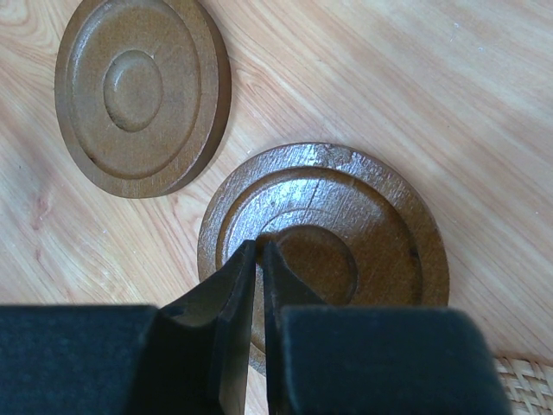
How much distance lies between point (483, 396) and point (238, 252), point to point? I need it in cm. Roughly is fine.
Roughly 10 cm in a straight line.

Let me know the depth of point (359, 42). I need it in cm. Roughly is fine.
Approximately 13 cm.

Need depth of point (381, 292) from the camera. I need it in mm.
It's 132 mm away.

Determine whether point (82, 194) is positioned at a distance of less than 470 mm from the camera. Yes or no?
yes

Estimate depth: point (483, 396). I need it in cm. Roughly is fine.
Roughly 3 cm.

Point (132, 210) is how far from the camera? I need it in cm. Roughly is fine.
19 cm, roughly.

